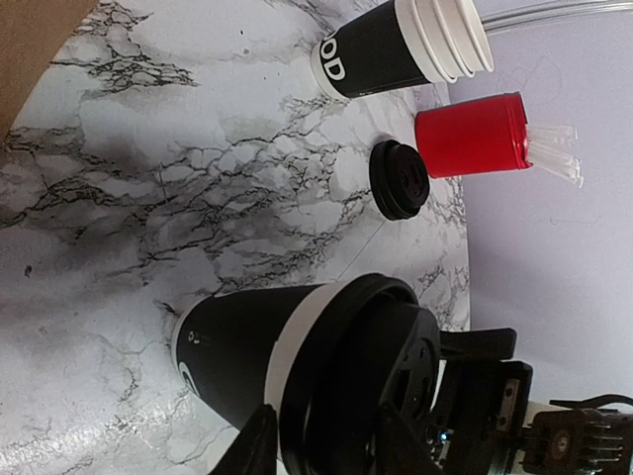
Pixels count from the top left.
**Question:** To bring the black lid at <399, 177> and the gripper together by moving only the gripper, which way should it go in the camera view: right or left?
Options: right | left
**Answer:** right

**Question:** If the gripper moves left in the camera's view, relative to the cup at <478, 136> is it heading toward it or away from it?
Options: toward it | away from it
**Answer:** away from it

